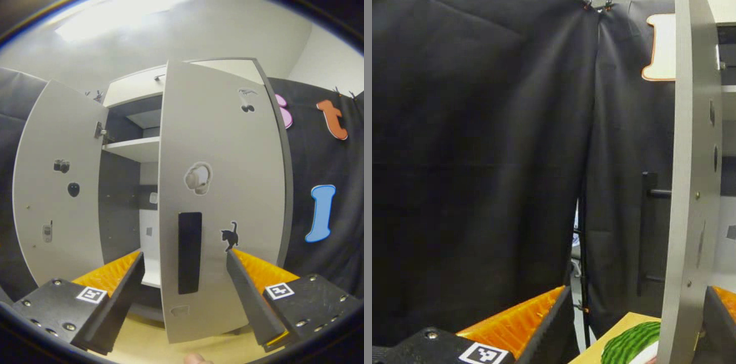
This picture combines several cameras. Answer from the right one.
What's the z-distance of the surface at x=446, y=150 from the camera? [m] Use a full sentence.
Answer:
The distance from the camera to the surface at x=446, y=150 is 0.515 m.
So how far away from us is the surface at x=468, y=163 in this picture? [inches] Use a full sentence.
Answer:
The distance between the lens and the surface at x=468, y=163 is 21.8 in.
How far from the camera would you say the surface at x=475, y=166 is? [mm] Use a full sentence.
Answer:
The surface at x=475, y=166 has a depth from the camera of 565 mm.
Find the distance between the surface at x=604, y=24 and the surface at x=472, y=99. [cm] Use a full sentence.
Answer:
The 3D distance between the surface at x=604, y=24 and the surface at x=472, y=99 comes to 66.2 cm.
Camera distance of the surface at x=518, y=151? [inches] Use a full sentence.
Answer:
Relative to the camera, the surface at x=518, y=151 sits at a depth of 25.0 in.
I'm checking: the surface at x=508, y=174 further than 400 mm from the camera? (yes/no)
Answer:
Yes.
